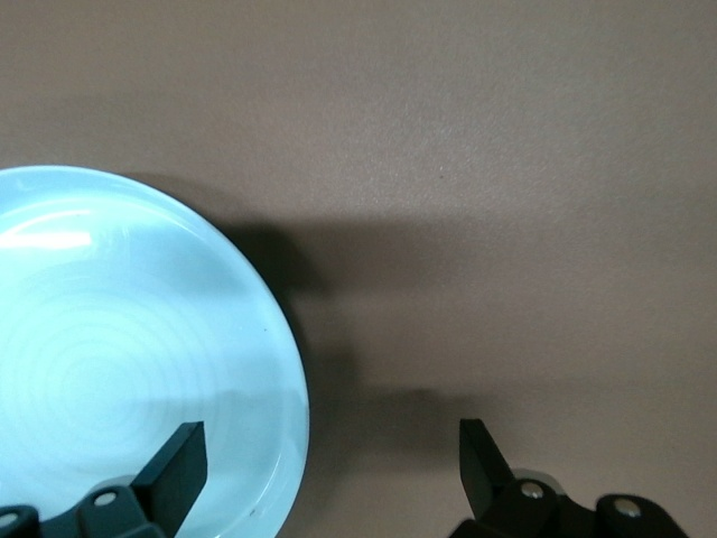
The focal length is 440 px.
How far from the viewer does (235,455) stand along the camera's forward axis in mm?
185

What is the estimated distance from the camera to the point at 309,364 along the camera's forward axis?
183mm

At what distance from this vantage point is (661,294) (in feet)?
0.563

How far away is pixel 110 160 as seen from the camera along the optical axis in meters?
0.172

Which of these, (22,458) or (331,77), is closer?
(331,77)

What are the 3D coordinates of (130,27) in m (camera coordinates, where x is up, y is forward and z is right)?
(0.094, 0.165, -0.089)

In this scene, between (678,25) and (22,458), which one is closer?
(678,25)

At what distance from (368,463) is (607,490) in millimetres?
102

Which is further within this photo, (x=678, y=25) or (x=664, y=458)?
(x=664, y=458)

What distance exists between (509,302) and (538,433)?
0.058 metres

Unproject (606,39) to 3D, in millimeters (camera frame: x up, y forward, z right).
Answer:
(87, 161, 92)

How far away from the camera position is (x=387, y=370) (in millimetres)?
181

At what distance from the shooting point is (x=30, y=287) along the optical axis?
0.585 ft

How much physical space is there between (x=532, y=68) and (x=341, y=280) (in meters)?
0.110

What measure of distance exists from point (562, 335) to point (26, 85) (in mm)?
235

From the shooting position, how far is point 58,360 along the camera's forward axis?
0.597 feet

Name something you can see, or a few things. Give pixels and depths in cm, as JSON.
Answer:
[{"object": "pale blue plate", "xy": [113, 359], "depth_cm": 18.1}]

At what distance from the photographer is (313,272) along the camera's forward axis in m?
0.177
